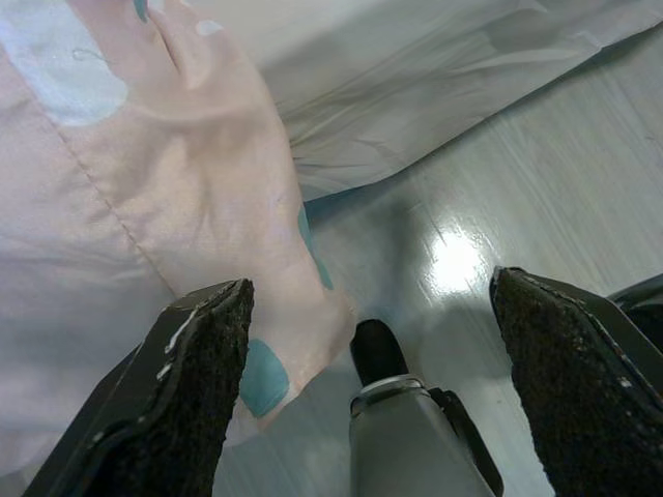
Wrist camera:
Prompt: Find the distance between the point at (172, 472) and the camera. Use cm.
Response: That's 6.5 centimeters.

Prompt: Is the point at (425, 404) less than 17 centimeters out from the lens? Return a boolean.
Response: false

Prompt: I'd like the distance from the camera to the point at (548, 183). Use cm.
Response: About 63.4 centimeters from the camera.

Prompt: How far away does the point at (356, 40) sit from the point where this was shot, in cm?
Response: It's roughly 24.5 centimeters from the lens.

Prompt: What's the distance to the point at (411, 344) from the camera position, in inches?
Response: 24.8 inches or so.

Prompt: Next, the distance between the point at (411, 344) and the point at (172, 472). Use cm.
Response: Just about 59.1 centimeters.

